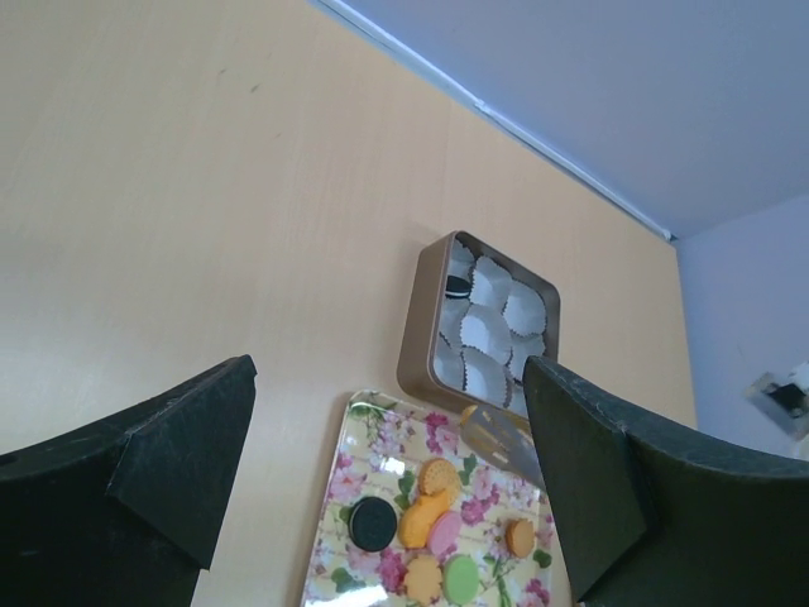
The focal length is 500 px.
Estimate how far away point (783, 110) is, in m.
0.700
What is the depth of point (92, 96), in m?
0.407
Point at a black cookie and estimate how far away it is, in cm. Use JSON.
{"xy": [372, 521], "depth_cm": 43.9}
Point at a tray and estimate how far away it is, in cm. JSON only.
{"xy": [388, 435], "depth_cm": 48.6}
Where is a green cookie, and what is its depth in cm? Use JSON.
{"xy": [462, 578], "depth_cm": 48.3}
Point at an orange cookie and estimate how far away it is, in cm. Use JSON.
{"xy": [422, 578], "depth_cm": 45.1}
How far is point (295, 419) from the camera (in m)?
0.437
